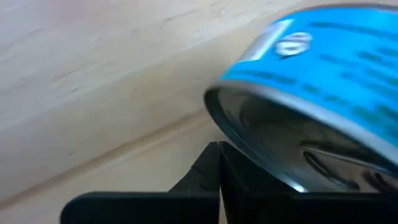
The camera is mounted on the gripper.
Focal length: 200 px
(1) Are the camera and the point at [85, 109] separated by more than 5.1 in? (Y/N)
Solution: N
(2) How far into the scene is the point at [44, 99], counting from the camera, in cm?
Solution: about 9.4 cm
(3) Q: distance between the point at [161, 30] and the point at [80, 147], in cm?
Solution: about 7.1 cm
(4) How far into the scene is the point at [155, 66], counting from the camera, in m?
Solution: about 0.103 m
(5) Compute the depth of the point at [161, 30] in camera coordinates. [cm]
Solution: about 10.2 cm
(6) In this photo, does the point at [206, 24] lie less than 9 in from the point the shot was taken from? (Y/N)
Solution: Y
